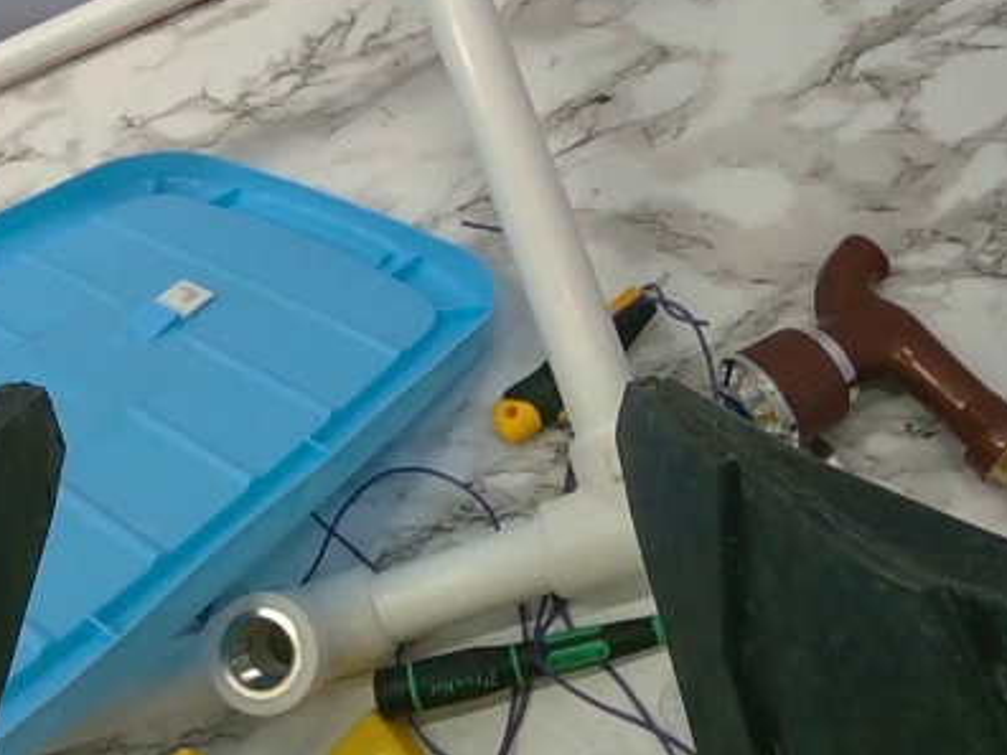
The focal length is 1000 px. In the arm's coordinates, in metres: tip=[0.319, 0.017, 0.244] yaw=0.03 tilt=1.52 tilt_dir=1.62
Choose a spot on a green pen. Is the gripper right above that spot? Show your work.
Green pen: pixel (469, 674)
Going straight down, the gripper lands at: (602, 733)
Offset right in the image ≈ -0.038 m
Offset up in the image ≈ 0.018 m
Image right, in the arm's axes = (cos(yaw), sin(yaw)) = (cos(0.03), sin(0.03)) = (1.000, 0.030)
Image up, in the arm's axes = (-sin(yaw), cos(yaw)) = (-0.030, 1.000)
Move = offset right · image right + offset up · image up = -0.038 · (1.000, 0.030) + 0.018 · (-0.030, 1.000) = (-0.039, 0.017) m
New position = tip + move = (0.319, 0.017) + (-0.039, 0.017) = (0.280, 0.034) m
Length of the move = √((-0.039)² + 0.017²) = 0.043 m
Lined up (within 0.02 m)? 0.043 ≥ 0.02, so no
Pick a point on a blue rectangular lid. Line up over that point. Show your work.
Blue rectangular lid: pixel (232, 331)
Going straight down, the gripper lands at: (602, 733)
Offset right in the image ≈ -0.118 m
Offset up in the image ≈ 0.150 m
Image right, in the arm's axes = (cos(yaw), sin(yaw)) = (cos(0.03), sin(0.03)) = (1.000, 0.030)
Image up, in the arm's axes = (-sin(yaw), cos(yaw)) = (-0.030, 1.000)
Move = offset right · image right + offset up · image up = -0.118 · (1.000, 0.030) + 0.150 · (-0.030, 1.000) = (-0.122, 0.146) m
New position = tip + move = (0.319, 0.017) + (-0.122, 0.146) = (0.197, 0.163) m
Length of the move = √((-0.122)² + 0.146²) = 0.190 m
Already lined up (within 0.02 m)? 0.190 ≥ 0.02, so no
